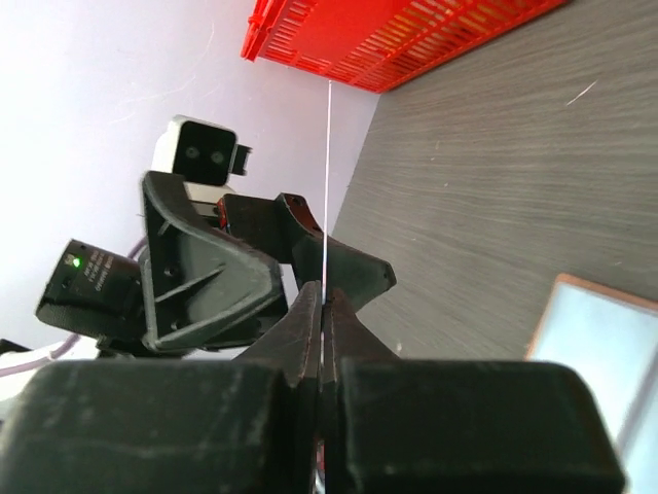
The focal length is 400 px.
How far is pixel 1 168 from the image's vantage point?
58.8 centimetres

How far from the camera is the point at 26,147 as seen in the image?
0.59 m

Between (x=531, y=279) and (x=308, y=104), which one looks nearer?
(x=531, y=279)

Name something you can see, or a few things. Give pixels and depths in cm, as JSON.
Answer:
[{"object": "card holder", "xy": [607, 351], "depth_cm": 23.2}]

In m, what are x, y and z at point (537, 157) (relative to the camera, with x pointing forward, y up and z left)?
(0.336, 0.074, -0.174)

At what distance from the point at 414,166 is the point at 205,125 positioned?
0.32 metres

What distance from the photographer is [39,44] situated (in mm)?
577

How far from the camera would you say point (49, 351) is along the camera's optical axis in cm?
38.8

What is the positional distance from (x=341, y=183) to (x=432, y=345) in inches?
16.55

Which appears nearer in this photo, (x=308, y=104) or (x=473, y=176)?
(x=473, y=176)

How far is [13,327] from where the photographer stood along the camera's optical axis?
639 mm

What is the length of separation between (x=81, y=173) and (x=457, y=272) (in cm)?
58.5

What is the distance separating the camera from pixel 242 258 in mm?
171

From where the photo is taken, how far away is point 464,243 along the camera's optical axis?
39.1cm

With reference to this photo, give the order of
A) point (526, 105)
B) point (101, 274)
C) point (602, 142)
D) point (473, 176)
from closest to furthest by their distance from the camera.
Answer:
point (101, 274), point (602, 142), point (526, 105), point (473, 176)

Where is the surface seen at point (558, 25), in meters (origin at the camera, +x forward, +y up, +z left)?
(0.355, 0.197, -0.204)

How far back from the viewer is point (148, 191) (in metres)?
0.21

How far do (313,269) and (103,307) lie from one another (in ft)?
0.47
